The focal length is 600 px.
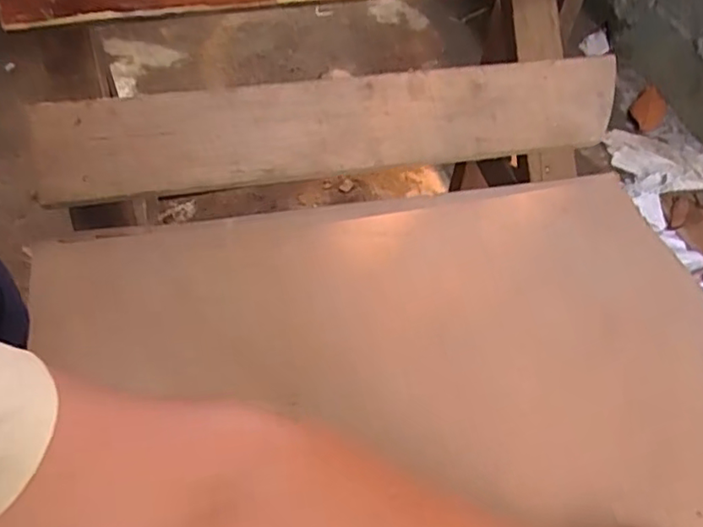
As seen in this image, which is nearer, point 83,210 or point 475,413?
point 475,413

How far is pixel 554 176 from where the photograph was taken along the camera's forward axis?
0.71 m

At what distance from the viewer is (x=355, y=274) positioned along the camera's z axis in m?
0.59

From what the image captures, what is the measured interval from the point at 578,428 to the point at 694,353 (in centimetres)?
14.0

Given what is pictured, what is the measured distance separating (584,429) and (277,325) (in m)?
0.29

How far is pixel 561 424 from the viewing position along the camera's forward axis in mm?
511

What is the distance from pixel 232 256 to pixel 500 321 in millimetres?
268

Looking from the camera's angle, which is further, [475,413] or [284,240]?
[284,240]

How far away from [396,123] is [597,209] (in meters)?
0.24

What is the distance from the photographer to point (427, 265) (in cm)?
60.4

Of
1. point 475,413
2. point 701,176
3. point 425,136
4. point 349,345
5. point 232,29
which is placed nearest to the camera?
point 475,413

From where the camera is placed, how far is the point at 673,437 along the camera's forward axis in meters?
0.50

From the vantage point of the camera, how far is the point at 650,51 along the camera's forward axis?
148.1cm

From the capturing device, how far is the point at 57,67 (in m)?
0.65

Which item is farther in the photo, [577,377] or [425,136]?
[425,136]

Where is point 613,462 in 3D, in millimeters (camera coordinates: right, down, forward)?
(216, 165, 487)

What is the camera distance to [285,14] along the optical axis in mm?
1434

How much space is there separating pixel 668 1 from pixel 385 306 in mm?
1279

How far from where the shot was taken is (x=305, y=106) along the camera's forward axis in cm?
63.4

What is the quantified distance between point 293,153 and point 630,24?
1.26 m

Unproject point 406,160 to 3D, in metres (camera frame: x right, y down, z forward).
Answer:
(0.061, -0.113, 0.667)

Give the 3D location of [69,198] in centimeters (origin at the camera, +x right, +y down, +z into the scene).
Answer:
(-27.1, -6.1, 58.3)

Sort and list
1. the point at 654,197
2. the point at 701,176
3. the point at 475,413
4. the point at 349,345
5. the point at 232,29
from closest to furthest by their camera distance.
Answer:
1. the point at 475,413
2. the point at 349,345
3. the point at 654,197
4. the point at 701,176
5. the point at 232,29
